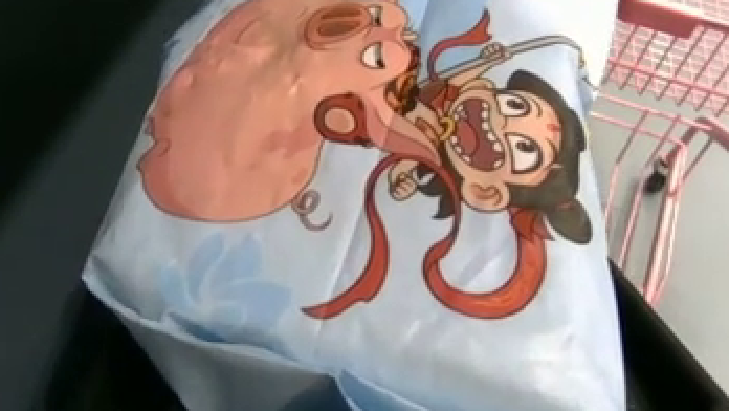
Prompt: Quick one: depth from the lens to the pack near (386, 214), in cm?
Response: about 8.6cm

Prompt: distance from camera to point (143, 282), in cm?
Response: about 8.3cm

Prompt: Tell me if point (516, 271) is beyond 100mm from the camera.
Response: no

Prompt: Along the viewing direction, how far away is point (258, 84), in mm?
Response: about 97mm

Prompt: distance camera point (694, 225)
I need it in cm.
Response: about 148.0cm

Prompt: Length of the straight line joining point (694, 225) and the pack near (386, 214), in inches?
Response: about 61.2in

